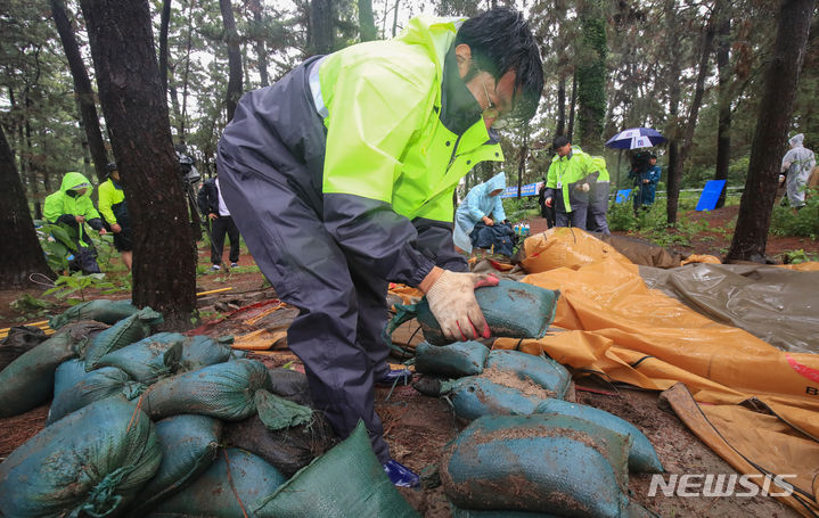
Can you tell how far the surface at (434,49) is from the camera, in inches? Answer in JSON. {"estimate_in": 47.2}
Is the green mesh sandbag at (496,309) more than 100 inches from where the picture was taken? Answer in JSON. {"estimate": false}
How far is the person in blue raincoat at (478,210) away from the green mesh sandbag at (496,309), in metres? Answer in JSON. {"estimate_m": 2.635}
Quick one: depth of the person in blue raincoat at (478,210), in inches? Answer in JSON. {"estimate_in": 153.3}
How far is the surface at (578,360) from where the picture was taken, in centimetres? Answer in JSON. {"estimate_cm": 156.4}
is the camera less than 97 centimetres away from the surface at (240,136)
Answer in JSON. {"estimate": false}
